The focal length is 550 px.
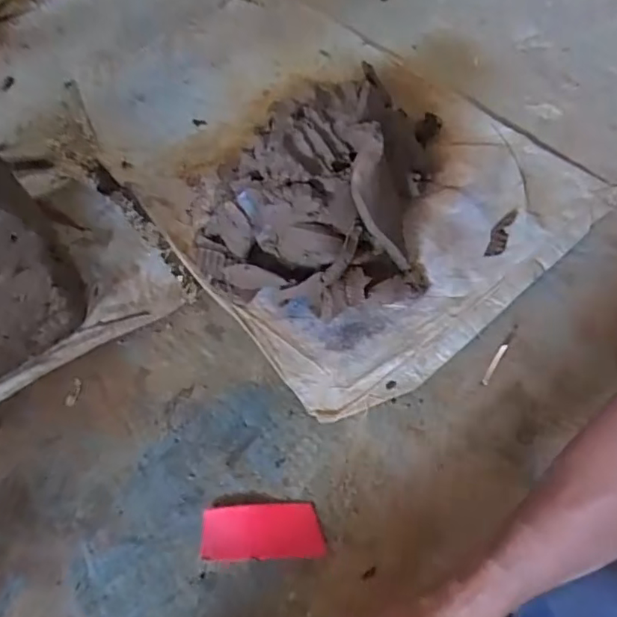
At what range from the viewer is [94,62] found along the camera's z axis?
87.4 cm

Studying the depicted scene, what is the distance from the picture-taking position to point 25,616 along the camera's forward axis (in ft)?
1.549

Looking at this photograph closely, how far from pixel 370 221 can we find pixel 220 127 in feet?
1.071

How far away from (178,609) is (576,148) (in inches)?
27.15

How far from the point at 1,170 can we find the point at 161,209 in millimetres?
187

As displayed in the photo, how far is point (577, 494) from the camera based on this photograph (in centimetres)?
35.1

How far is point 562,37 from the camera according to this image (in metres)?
0.837

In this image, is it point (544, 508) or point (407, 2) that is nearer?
point (544, 508)

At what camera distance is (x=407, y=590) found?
46.0 centimetres

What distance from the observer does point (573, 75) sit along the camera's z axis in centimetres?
78.7

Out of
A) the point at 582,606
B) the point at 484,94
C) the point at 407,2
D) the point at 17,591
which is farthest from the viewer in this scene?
the point at 407,2

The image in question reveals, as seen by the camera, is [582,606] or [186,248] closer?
[582,606]

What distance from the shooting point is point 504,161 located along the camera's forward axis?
70.8cm

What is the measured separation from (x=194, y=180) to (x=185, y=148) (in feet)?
0.296

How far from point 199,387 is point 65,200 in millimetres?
310

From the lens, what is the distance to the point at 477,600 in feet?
1.166

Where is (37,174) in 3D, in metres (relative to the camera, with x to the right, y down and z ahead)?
(-0.363, -0.179, 0.738)

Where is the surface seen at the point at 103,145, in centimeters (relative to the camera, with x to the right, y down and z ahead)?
(-29.1, -23.1, 78.3)

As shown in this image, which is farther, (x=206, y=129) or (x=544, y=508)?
(x=206, y=129)

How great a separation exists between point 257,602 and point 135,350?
284 millimetres

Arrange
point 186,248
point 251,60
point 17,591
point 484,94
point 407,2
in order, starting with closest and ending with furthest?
1. point 17,591
2. point 186,248
3. point 484,94
4. point 251,60
5. point 407,2

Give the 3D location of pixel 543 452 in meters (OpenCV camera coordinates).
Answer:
(0.220, 0.135, 0.518)

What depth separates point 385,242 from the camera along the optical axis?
23.59 inches
